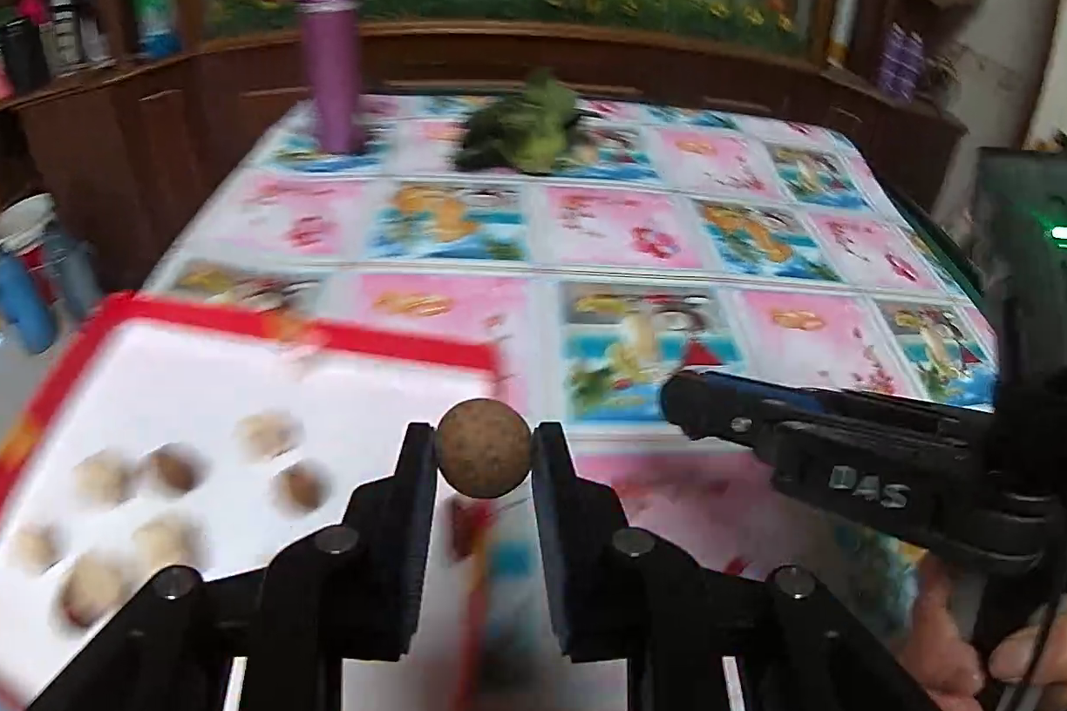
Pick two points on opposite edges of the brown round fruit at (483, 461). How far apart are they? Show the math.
Real size ≈ 2.4 cm
Opposite edges: (483, 398), (483, 497)
Apparent size = 497 - 398 = 99 px
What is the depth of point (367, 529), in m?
0.082
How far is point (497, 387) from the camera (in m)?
0.298
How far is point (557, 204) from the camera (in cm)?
46.9
